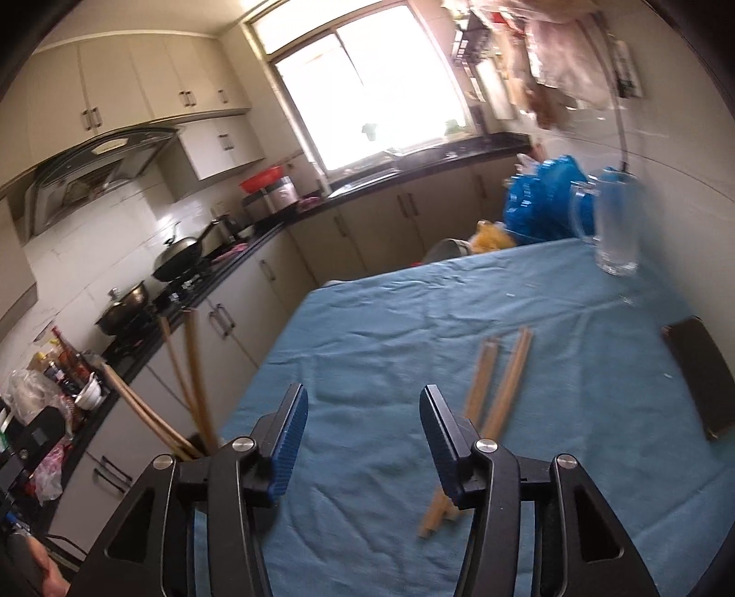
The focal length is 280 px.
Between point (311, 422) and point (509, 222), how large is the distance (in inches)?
28.38

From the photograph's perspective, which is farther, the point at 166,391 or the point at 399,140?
the point at 399,140

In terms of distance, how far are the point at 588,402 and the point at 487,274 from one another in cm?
28.5

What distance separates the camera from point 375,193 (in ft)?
4.45

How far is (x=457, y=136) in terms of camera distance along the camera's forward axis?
59.36 inches

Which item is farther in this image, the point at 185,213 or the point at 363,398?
the point at 185,213

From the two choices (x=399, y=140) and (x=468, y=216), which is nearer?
(x=468, y=216)

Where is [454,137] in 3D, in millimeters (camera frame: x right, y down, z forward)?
(605, -1189, 1517)

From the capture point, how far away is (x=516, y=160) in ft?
3.44

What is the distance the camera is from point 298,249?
1.67m

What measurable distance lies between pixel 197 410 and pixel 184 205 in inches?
71.68

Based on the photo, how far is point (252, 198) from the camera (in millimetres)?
1488

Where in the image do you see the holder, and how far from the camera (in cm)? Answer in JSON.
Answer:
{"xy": [200, 444], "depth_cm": 22.9}

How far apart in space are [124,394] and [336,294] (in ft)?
1.47

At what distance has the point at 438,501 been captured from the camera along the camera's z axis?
0.20m

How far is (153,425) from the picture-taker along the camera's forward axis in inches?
8.20

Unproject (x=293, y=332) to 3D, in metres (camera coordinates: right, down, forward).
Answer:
(-0.131, 0.029, 0.528)

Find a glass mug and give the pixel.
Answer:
[615,225]

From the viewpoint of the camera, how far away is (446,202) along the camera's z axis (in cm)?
128.5
